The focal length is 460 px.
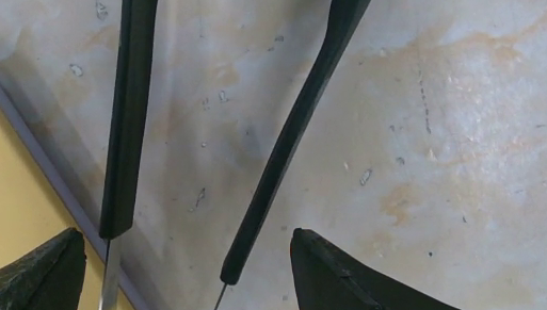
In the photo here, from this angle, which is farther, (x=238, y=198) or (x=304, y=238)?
(x=238, y=198)

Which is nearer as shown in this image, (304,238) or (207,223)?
(304,238)

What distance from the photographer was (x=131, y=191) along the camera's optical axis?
0.146 metres

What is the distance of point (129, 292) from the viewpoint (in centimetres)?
17.3

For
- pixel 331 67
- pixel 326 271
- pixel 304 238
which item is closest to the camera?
pixel 326 271

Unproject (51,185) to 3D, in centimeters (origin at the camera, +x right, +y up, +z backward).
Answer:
(-8.4, -1.2, -16.3)

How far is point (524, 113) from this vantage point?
168 mm

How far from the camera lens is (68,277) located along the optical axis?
120mm

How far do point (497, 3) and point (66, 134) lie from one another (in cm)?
15.9

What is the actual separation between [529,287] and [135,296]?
0.472 feet

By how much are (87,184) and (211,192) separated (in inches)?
1.98

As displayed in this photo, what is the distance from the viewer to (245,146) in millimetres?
172

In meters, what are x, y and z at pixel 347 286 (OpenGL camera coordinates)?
(0.015, -0.027, -0.098)

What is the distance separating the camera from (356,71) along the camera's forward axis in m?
0.167

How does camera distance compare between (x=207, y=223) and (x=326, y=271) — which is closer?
(x=326, y=271)

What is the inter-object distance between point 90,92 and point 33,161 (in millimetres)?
34

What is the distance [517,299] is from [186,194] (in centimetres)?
12.6

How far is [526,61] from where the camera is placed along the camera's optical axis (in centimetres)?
16.5

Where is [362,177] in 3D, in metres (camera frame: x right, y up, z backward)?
(0.031, -0.008, -0.172)

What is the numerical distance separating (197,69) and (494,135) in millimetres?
105

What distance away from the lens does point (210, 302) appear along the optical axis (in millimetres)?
181

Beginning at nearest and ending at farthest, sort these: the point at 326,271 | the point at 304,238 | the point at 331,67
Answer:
1. the point at 326,271
2. the point at 304,238
3. the point at 331,67

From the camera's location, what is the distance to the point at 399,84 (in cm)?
16.8
